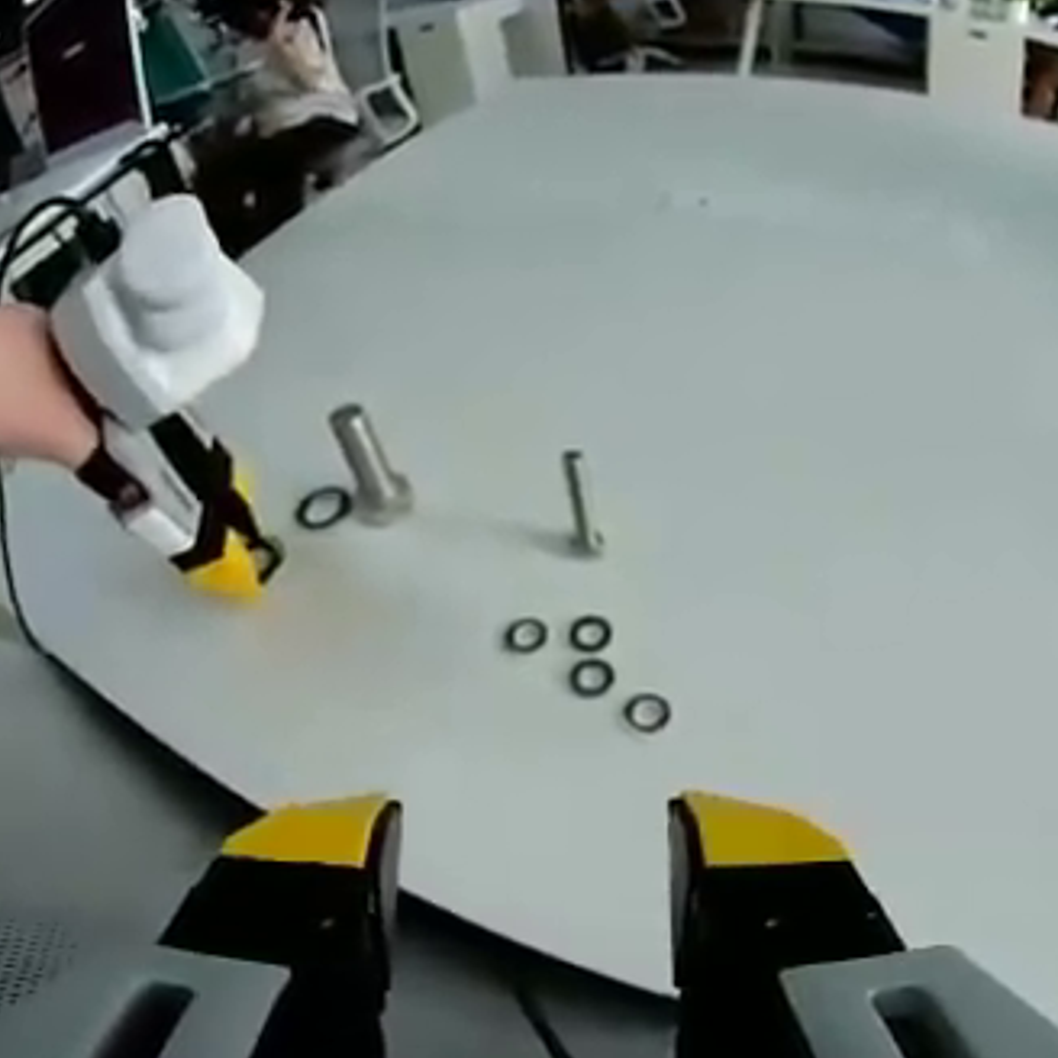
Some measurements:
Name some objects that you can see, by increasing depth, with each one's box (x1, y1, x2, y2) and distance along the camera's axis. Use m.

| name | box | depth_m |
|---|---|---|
| thin metal bolt | [329, 403, 413, 526] | 0.359 |
| white cabinet | [926, 10, 1026, 116] | 1.773 |

